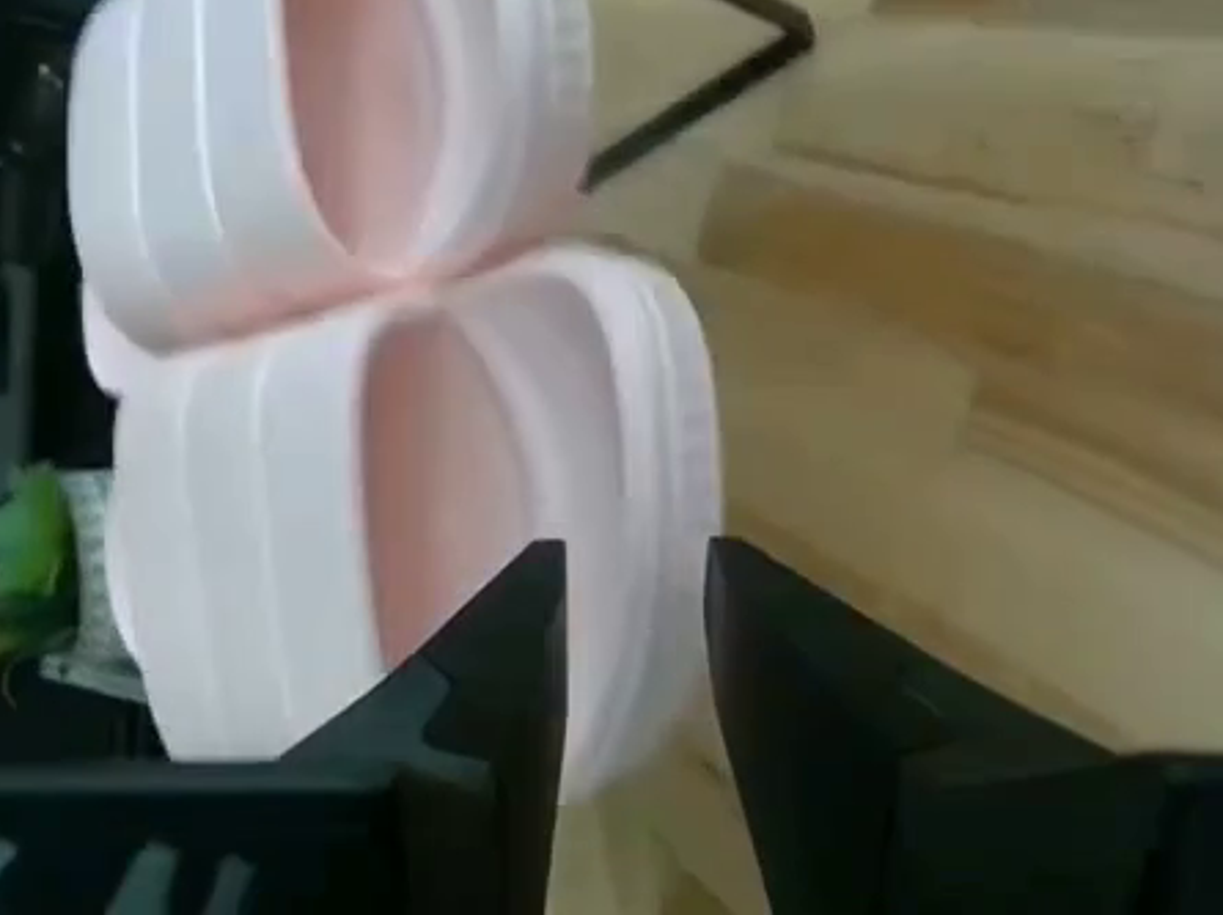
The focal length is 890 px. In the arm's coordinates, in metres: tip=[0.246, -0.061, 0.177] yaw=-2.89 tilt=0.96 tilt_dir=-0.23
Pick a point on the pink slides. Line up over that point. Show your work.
Pink slides: at (377, 364)
Where the gripper would land: (1178, 508)
Error right in the picture: about -0.067 m
Error up in the picture: about 0.031 m
Picture right, in the arm's axes = (cos(yaw), sin(yaw)) = (cos(-2.89), sin(-2.89)) = (-0.969, -0.249)
Picture up, in the arm's axes = (-sin(yaw), cos(yaw)) = (0.249, -0.969)
Move = error right * picture right + error up * picture up = -0.067 * (-0.969, -0.249) + 0.031 * (0.249, -0.969) = (0.073, -0.013) m
Target = tip + move = (0.246, -0.061) + (0.073, -0.013) = (0.319, -0.074) m
Distance to move = sqrt(0.073^2 + (-0.013)^2) = 0.074 m
Already lined up (within 0.02 m)? 0.074 >= 0.02, so no
